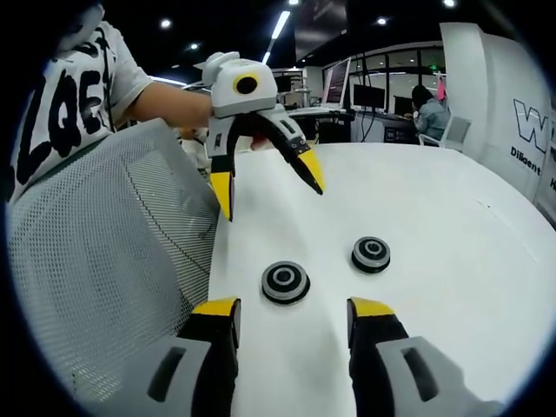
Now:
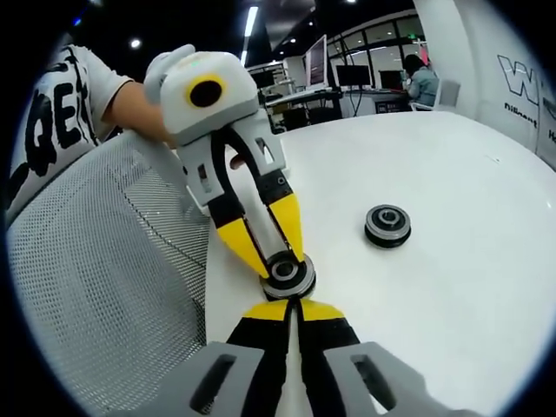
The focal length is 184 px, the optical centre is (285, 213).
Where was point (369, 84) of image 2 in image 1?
[382, 108]
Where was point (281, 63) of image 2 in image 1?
[301, 71]
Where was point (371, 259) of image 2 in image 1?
[353, 280]
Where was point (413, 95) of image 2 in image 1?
[420, 128]
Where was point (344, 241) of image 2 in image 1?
[333, 261]
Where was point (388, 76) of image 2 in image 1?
[402, 102]
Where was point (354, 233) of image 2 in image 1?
[343, 256]
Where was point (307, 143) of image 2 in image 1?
hidden
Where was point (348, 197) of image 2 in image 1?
[343, 224]
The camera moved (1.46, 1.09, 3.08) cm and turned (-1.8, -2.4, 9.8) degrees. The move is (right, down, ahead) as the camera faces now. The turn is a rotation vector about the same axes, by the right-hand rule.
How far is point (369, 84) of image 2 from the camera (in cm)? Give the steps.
Match in image 1: (382, 108)
Lens distortion: too large to triangulate
Estimated depth ≈ 181.3 cm
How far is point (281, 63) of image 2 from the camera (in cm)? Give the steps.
Match in image 1: (301, 71)
Lens distortion: too large to triangulate
Estimated depth ≈ 339.3 cm
